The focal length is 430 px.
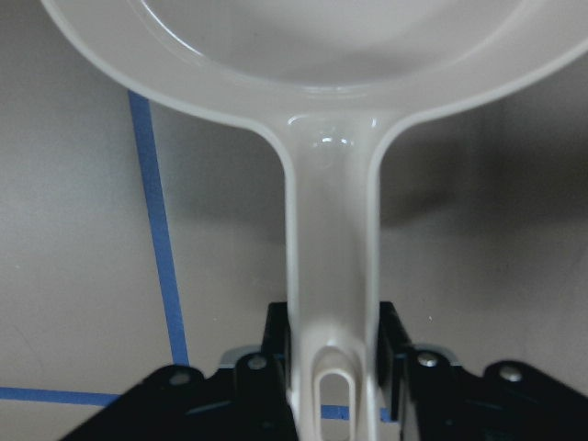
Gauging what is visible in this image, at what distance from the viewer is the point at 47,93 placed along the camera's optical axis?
0.207m

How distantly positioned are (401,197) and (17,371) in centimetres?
25.5

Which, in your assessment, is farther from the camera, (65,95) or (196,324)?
(196,324)

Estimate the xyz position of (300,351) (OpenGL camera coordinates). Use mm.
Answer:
(0, -48, -155)

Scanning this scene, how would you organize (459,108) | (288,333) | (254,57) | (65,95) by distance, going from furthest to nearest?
1. (65,95)
2. (254,57)
3. (459,108)
4. (288,333)

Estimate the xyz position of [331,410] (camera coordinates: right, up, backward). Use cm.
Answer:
(1.7, -10.9, -24.4)

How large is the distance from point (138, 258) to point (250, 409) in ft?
0.550

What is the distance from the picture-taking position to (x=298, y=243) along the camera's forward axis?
6.18 inches

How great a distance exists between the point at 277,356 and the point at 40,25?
0.189 m

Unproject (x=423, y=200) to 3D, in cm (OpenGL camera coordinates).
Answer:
(5.8, 0.9, -20.4)

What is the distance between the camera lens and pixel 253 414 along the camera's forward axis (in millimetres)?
84

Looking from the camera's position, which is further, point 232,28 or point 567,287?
point 567,287

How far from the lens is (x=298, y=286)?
6.16 inches

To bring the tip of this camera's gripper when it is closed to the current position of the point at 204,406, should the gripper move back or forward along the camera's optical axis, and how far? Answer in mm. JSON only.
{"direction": "back", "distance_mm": 58}

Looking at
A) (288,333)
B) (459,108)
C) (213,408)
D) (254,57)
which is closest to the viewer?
(213,408)

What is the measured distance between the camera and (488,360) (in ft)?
0.744

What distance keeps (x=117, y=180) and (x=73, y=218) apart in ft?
0.113

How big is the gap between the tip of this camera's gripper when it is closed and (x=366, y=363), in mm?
18

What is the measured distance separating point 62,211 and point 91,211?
0.64 inches

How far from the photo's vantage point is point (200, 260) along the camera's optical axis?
0.227 meters

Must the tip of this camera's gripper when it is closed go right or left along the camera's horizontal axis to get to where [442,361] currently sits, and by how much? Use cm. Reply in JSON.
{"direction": "right", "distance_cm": 2.4}

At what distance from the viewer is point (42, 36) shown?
19.9 centimetres

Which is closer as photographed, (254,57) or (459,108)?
(459,108)

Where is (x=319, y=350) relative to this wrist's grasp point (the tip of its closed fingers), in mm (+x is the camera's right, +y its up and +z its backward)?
(-5, -11, -3)

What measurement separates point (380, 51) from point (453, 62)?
31 millimetres

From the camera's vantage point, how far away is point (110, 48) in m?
0.166

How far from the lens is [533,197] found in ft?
0.649
